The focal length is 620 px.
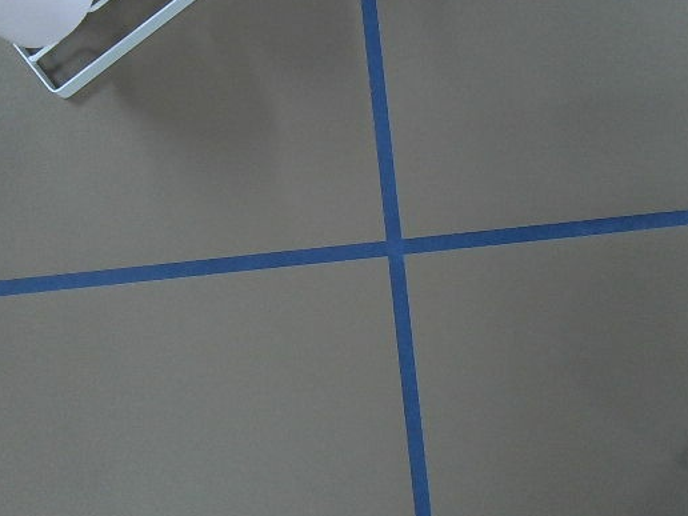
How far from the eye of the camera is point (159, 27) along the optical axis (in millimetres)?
407

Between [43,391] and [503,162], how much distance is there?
33.4 cm

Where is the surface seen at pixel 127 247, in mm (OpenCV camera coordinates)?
(-141, -7, 407)

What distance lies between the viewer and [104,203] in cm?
40.8

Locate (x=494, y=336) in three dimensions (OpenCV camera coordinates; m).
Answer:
(0.096, 0.050, 0.397)

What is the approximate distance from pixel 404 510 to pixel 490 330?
5.00 inches

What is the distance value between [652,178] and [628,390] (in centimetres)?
13.7

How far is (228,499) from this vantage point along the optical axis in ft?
1.324

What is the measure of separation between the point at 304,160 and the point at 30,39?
167 millimetres

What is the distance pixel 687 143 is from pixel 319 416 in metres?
0.295

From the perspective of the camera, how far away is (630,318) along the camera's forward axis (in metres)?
0.393

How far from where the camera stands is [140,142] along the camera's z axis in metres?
0.407

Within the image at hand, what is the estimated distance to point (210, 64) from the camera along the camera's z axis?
0.405 m

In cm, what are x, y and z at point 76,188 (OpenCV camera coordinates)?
(-17.5, -4.6, 40.8)

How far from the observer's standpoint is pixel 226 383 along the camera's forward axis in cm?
40.4

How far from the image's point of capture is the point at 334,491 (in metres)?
0.401

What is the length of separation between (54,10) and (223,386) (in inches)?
9.34

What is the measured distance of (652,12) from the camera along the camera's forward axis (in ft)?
1.292
